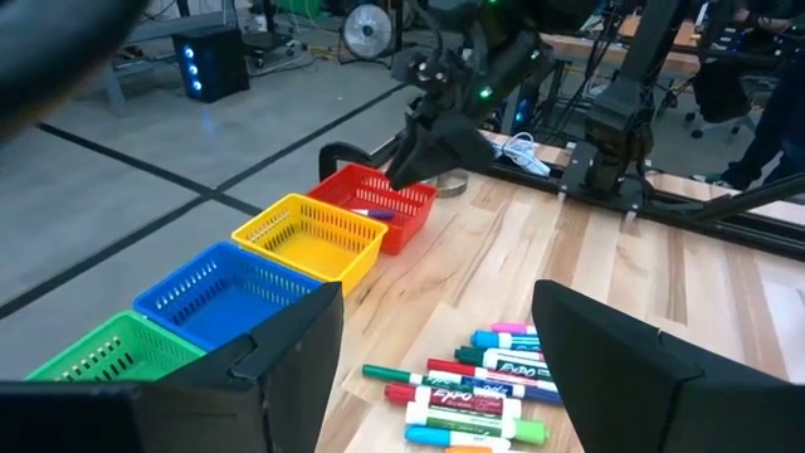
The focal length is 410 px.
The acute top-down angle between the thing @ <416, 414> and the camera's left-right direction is 8 deg.
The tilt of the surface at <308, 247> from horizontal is 1 deg.
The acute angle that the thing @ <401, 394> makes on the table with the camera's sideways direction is 8 deg.
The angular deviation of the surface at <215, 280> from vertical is 9 deg.
